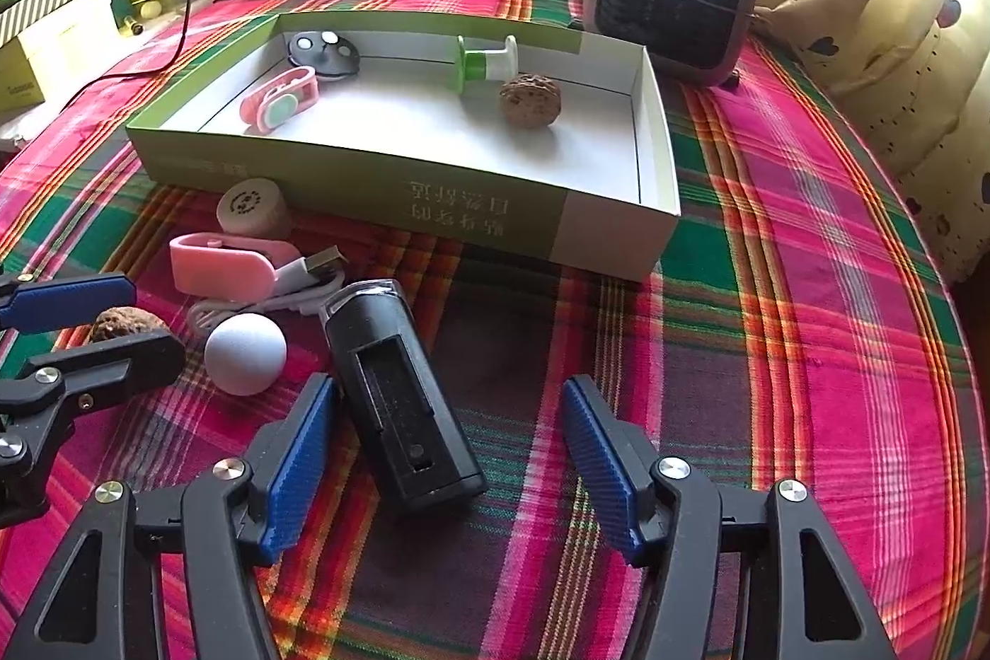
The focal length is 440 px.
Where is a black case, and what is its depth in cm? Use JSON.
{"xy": [403, 421], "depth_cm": 10.0}
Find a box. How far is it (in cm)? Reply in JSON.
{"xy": [378, 172], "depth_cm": 14.2}
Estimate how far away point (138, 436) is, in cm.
11.2
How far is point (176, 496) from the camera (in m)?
0.068
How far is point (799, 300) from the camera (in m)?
0.142
